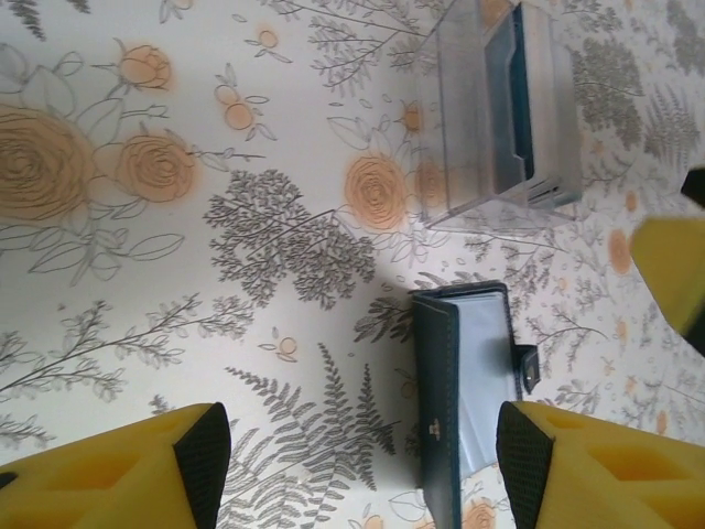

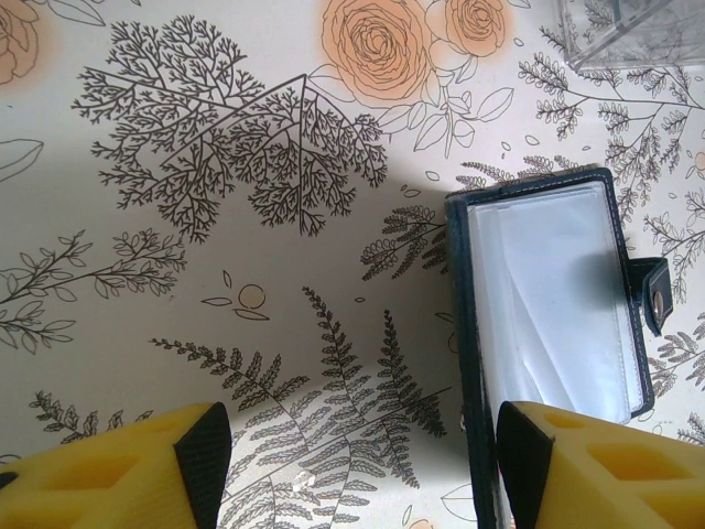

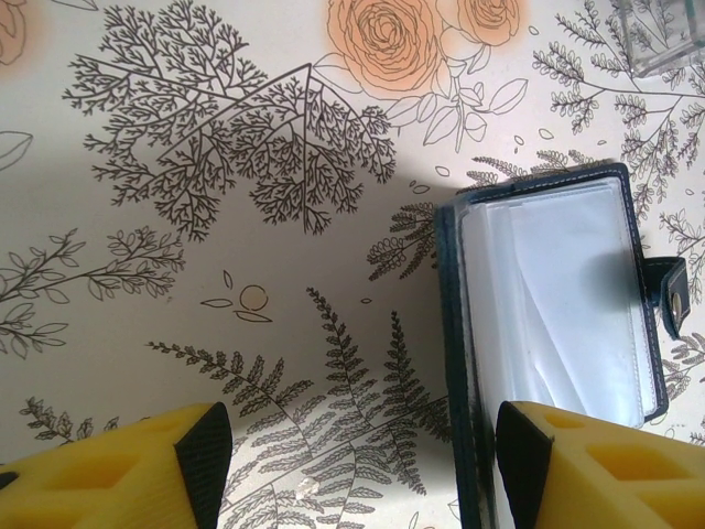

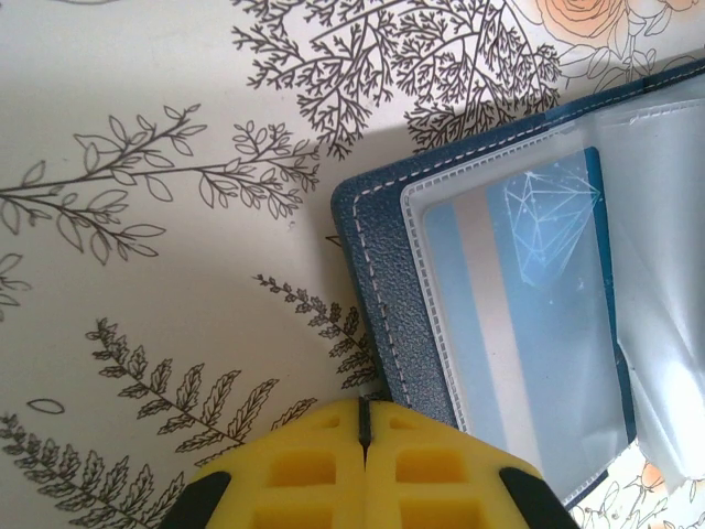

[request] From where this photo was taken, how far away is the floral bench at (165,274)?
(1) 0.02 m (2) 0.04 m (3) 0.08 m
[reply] 3
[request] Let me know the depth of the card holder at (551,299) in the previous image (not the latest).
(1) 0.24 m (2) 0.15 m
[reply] 2
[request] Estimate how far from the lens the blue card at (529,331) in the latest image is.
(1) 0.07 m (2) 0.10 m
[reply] 2
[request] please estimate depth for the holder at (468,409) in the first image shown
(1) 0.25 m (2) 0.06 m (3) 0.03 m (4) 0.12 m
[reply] 1
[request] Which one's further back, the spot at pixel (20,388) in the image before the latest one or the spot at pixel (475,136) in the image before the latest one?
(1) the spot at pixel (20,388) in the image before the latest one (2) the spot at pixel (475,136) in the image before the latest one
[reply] 2
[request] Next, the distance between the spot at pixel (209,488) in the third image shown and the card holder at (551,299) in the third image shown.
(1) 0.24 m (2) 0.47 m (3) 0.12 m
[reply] 3
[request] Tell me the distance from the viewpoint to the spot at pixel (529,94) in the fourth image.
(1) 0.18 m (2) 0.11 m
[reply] 2
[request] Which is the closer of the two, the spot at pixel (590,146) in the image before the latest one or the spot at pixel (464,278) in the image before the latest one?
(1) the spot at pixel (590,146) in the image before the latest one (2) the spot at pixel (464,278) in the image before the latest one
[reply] 2
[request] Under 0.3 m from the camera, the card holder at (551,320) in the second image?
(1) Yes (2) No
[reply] 1
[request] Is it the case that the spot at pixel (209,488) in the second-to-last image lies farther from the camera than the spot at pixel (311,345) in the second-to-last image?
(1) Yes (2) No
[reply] 2
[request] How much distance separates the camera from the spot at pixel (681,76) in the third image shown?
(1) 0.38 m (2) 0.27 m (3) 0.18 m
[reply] 3
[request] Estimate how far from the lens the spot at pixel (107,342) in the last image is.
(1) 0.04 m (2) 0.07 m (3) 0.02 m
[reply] 2
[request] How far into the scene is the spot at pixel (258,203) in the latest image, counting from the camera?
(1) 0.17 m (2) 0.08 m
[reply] 2
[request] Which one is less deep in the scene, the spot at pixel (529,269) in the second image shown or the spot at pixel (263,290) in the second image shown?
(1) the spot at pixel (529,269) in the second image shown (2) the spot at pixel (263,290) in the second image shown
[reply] 2
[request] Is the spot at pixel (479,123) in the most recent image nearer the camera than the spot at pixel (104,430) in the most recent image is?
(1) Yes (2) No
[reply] 2
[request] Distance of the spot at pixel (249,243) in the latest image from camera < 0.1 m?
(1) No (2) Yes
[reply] 2
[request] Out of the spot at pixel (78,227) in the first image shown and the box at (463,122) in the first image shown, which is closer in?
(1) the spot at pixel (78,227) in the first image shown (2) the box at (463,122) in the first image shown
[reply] 1
